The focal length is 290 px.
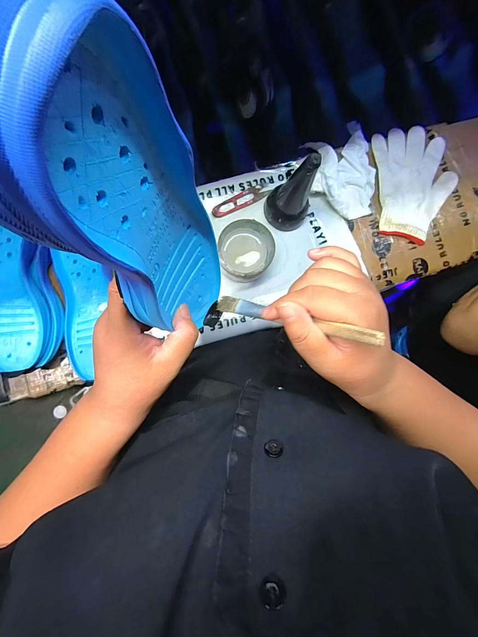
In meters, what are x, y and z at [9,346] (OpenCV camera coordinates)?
(-0.320, 0.039, 0.398)

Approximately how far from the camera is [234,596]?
0.137 m

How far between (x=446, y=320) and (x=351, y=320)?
0.378 meters

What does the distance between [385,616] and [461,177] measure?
638 millimetres

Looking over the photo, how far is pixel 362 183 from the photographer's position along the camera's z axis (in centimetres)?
47.7

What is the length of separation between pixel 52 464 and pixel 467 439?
352 millimetres

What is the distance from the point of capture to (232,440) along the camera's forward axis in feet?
0.630

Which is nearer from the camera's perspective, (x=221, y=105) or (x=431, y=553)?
(x=431, y=553)

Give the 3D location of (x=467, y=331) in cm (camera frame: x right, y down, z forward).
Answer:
(34.1, 1.9, 42.7)

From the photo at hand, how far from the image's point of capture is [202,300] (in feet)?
0.901

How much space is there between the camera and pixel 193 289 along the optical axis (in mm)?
257

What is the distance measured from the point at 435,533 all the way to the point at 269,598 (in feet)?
0.280

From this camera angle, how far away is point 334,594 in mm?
130

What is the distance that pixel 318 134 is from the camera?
0.534 m

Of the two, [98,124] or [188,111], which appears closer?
[98,124]

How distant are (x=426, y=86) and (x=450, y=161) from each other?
0.183 metres

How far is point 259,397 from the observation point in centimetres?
22.1

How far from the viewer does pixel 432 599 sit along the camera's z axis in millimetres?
122

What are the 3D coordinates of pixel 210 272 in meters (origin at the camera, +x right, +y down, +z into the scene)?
(-0.027, -0.042, 0.264)

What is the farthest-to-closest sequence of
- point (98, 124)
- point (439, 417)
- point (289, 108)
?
point (289, 108)
point (439, 417)
point (98, 124)

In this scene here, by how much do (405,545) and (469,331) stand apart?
0.403m

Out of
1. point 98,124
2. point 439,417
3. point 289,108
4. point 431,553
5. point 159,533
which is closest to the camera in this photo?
point 98,124

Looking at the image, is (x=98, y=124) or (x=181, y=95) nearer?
(x=98, y=124)
